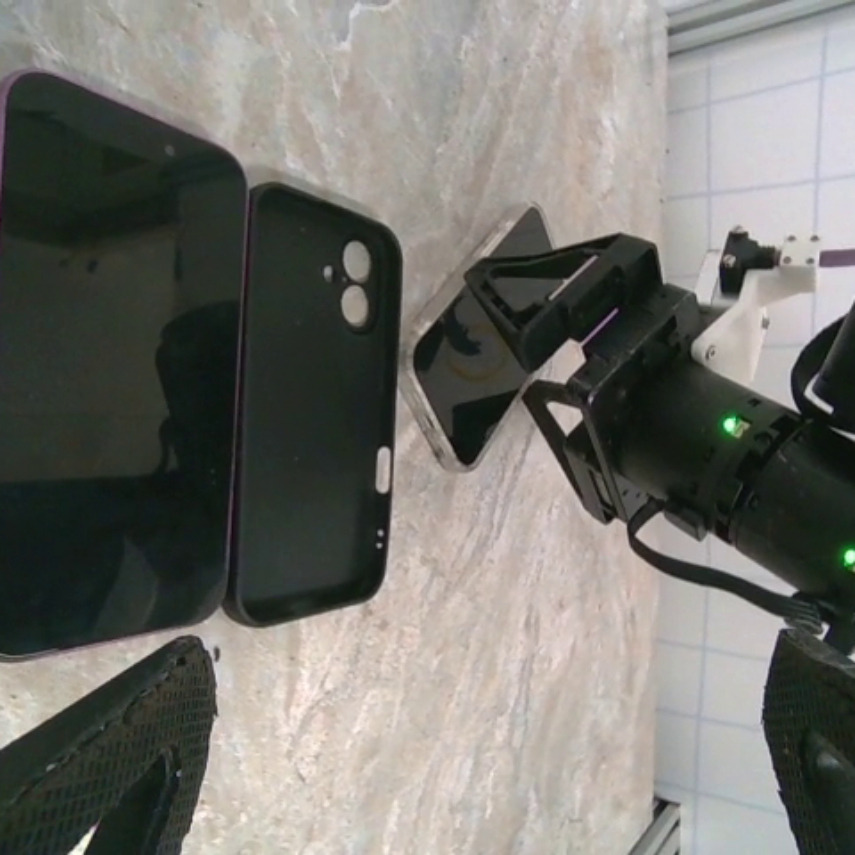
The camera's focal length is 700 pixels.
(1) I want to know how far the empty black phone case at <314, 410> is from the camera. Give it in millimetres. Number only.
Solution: 258
